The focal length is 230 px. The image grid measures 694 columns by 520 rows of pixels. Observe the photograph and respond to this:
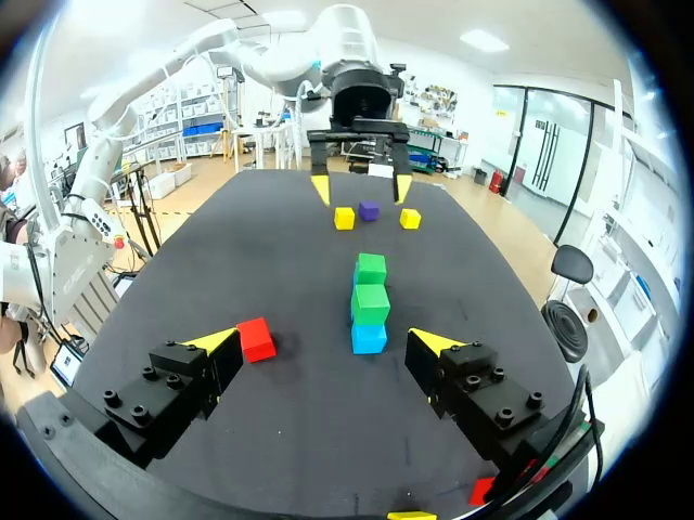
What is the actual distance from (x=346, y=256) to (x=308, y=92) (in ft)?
0.839

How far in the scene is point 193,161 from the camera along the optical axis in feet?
11.689

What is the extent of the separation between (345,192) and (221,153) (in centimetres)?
425.8

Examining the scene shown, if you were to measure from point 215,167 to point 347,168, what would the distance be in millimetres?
2129

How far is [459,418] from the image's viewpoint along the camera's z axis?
0.049 metres

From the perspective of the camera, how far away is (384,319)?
209mm

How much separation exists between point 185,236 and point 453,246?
0.510m

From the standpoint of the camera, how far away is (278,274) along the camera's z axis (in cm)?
31.0

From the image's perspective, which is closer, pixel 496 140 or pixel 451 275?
pixel 451 275

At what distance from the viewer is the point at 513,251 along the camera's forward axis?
1814 mm

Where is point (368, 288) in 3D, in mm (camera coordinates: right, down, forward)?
(34, 34, 218)

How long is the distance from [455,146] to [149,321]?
4855mm

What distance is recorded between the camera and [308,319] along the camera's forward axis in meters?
0.255

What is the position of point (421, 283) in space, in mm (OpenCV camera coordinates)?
(128, 44, 314)

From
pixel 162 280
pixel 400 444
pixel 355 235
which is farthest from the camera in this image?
pixel 355 235

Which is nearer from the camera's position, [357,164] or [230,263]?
[230,263]

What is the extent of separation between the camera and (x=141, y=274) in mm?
275

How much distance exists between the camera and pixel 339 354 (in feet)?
0.718

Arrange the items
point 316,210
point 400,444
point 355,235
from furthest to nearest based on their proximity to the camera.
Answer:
point 316,210 → point 355,235 → point 400,444

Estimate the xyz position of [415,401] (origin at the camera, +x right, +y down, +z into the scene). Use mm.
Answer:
(80, 143, 176)

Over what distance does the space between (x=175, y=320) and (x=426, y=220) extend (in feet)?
1.637

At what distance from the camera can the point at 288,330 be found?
238mm

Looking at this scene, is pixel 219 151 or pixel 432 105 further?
pixel 219 151
